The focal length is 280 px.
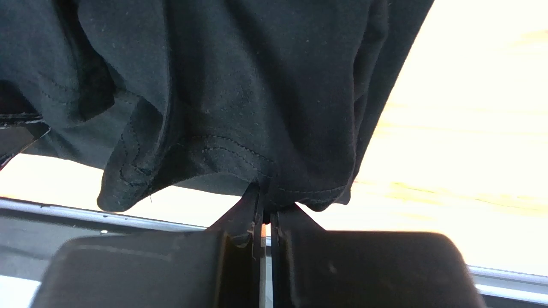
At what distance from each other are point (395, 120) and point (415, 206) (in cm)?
6.9

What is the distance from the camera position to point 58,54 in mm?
138

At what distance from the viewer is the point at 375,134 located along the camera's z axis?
0.158 meters

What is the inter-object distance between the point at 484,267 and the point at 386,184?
11.5 centimetres

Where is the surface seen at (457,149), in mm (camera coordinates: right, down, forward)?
(106, -2, 155)

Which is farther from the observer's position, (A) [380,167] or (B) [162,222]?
(B) [162,222]

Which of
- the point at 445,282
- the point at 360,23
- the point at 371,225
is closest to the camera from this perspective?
the point at 445,282

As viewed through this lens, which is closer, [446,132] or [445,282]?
[445,282]

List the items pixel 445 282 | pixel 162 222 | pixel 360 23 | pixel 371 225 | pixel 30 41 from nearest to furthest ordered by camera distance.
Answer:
1. pixel 445 282
2. pixel 360 23
3. pixel 30 41
4. pixel 371 225
5. pixel 162 222

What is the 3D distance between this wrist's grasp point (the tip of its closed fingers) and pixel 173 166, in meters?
0.056

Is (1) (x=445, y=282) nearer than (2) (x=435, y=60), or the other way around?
(1) (x=445, y=282)

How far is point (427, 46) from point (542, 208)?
13.3 centimetres

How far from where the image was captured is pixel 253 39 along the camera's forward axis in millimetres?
122

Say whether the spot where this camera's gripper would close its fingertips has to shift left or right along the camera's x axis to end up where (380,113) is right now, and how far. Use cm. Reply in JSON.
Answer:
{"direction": "right", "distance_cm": 5.9}

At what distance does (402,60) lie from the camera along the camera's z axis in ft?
0.428

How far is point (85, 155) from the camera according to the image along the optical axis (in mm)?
194

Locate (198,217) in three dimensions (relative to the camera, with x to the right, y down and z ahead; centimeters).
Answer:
(-5.9, 5.3, 22.6)

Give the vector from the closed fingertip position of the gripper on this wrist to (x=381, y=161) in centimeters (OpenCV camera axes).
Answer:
(6.8, -1.2, 1.8)

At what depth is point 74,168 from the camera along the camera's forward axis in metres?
0.216

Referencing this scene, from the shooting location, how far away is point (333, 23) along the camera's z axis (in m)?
0.115

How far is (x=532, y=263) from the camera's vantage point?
0.198m

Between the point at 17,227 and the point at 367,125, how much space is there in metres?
0.349

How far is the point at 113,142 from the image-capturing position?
0.180 metres

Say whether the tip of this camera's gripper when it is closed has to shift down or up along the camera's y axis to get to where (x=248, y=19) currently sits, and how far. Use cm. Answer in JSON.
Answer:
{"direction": "up", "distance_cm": 7.5}

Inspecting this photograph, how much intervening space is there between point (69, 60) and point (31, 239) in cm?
25.3

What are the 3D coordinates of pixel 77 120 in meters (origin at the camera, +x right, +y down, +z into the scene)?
(-0.109, -0.018, 0.154)

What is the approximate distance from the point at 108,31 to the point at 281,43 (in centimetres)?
8.4
